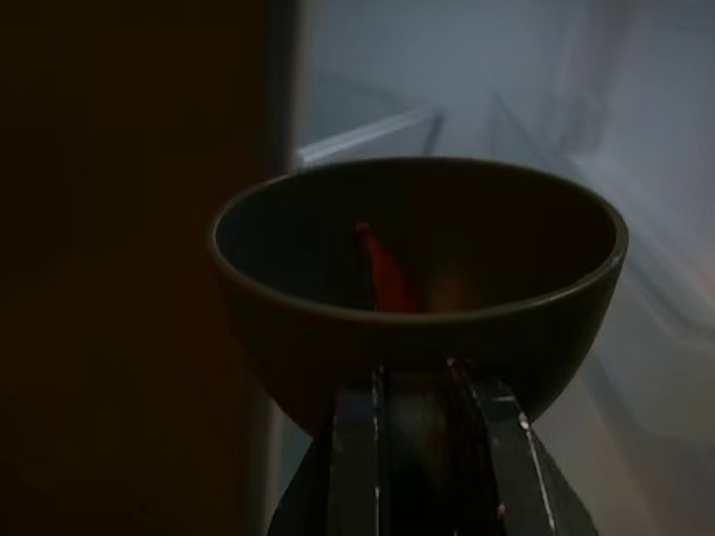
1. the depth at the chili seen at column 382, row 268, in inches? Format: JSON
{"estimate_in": 7.5}
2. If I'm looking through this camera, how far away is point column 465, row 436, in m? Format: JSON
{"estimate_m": 0.088}
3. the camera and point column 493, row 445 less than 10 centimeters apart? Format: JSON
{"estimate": true}
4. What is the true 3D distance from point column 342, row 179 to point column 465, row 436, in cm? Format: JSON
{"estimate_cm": 11.5}
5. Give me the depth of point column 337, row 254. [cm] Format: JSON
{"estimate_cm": 19.4}
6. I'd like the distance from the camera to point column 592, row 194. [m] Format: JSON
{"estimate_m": 0.154}
